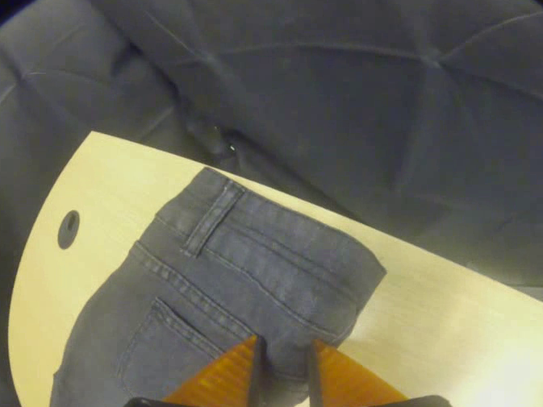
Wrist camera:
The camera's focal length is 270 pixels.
Between the surface at column 119, row 99 and the surface at column 315, row 56, the one that comes first in depth is the surface at column 315, row 56.
The camera sees the surface at column 244, row 60 at a depth of 0.37 meters.
The camera is separated from the surface at column 196, row 143 by 0.77 meters.
